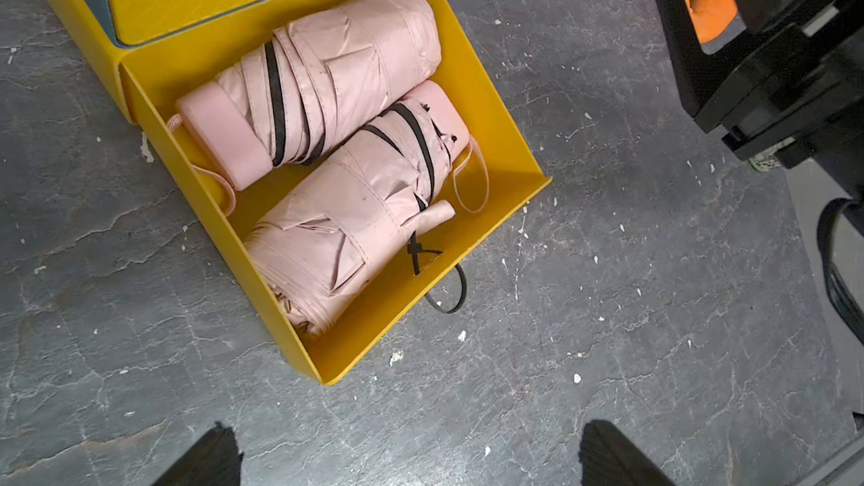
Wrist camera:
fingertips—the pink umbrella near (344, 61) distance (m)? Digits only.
0.205
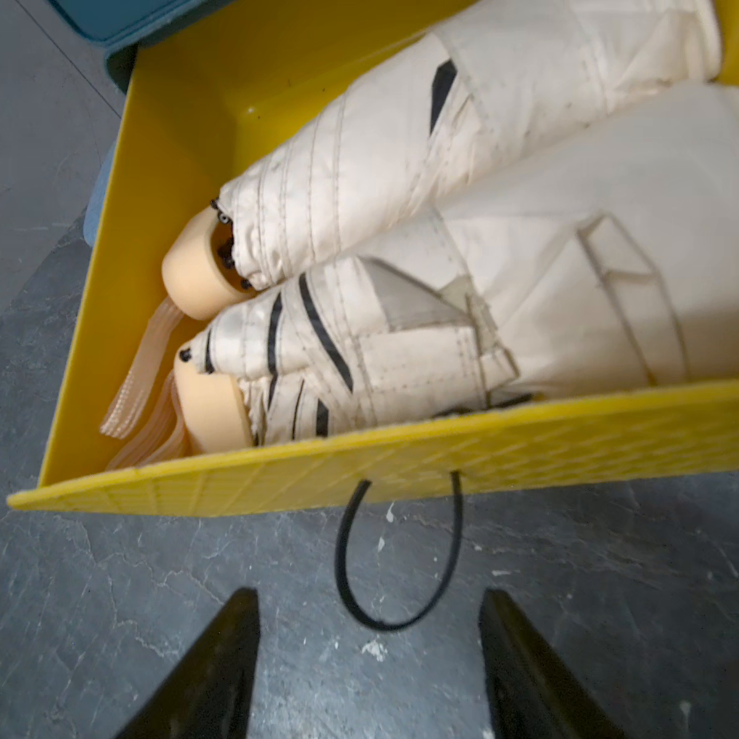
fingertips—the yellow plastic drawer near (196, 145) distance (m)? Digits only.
0.186
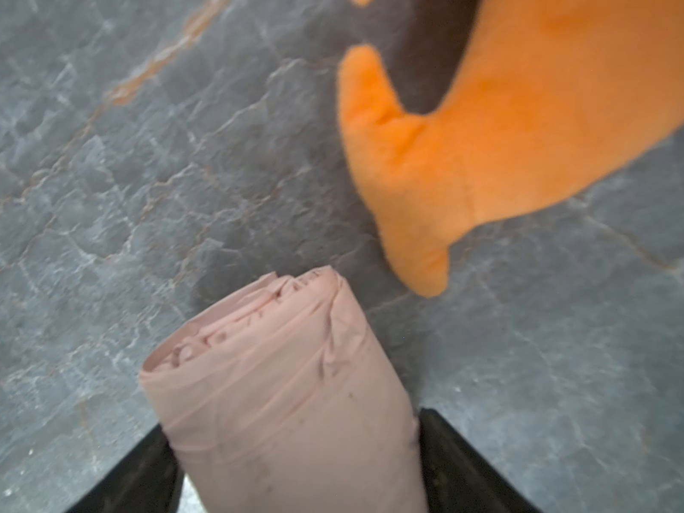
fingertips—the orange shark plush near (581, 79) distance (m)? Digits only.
0.104
